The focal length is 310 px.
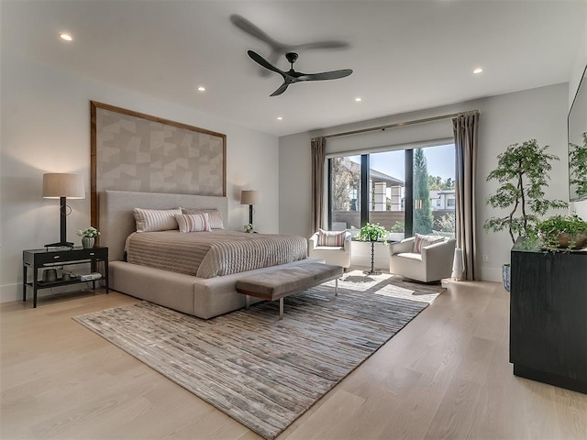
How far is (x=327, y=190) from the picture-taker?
6.88 metres

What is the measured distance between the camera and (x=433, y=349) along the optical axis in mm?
2471

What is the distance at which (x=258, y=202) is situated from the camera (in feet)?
21.1

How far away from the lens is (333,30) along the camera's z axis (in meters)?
3.07

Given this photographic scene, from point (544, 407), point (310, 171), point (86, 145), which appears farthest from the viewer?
point (310, 171)

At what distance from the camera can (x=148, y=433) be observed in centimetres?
152

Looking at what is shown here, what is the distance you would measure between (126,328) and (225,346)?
1054mm

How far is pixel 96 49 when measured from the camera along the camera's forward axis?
3434mm

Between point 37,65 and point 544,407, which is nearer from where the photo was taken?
point 544,407

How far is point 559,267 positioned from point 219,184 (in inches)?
210

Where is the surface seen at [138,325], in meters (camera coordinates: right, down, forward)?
(-1.46, 1.00, 2.92)

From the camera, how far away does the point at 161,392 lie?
1868 mm

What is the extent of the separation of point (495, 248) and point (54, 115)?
6564 millimetres

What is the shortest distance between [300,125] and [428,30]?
369cm

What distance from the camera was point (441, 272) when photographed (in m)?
4.64

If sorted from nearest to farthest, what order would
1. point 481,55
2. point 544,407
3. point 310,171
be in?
point 544,407 < point 481,55 < point 310,171

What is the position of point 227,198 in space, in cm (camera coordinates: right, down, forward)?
(-134, -44, 631)

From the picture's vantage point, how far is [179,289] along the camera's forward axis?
3.25m

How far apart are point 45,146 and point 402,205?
5.66 meters

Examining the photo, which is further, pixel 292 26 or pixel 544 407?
pixel 292 26

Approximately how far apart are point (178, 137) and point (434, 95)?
4280 mm

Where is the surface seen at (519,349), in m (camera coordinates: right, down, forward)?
(1.49, 0.85, 2.03)
